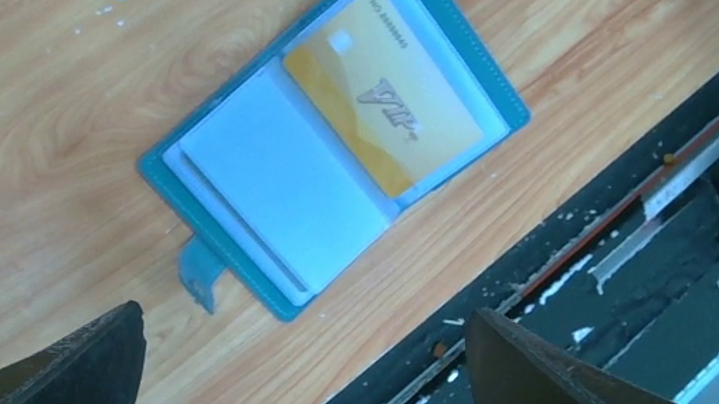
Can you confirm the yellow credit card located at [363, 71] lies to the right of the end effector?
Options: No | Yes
Yes
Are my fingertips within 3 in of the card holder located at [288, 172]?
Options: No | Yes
No
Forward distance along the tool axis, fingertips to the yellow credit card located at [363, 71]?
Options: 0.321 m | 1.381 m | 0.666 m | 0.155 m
0.155 m
